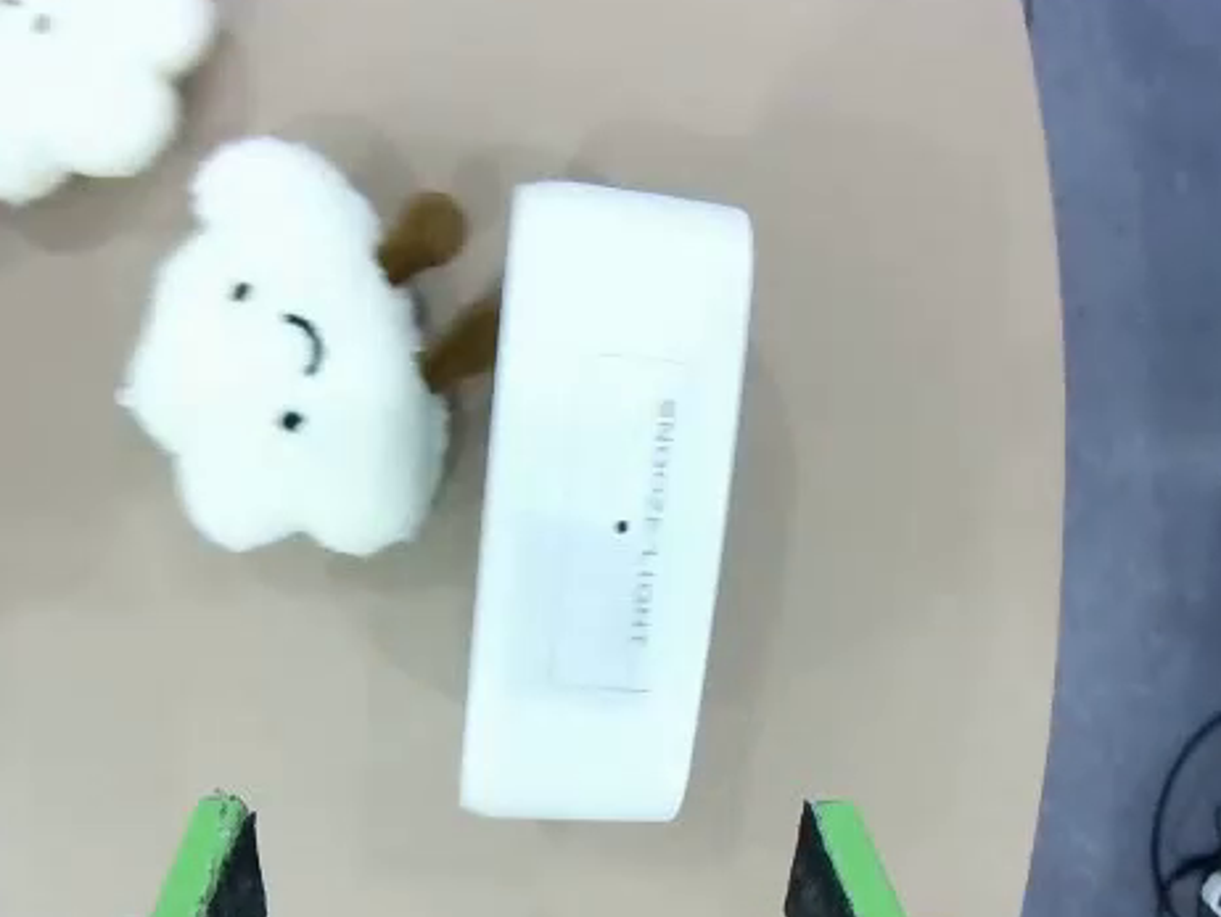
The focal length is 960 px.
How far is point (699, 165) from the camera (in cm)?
23.7
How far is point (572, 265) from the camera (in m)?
0.18
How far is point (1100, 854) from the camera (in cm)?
111.1
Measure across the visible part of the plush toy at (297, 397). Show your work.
Actual size ≈ 9.1 cm
Endpoints: (245, 548), (366, 199)
Apparent size = √((366 − 245)² + (548 − 199)²) = 369 px
